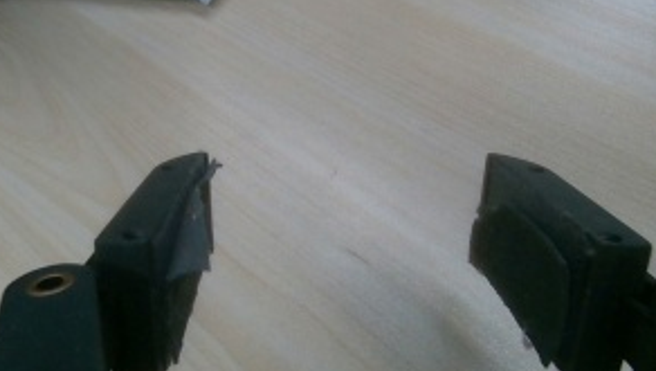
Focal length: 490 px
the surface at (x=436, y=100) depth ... 6.6 inches
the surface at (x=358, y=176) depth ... 6.1 inches
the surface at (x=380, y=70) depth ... 6.9 inches
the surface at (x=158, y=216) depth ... 2.9 inches
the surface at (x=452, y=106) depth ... 6.5 inches
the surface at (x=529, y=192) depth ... 3.4 inches
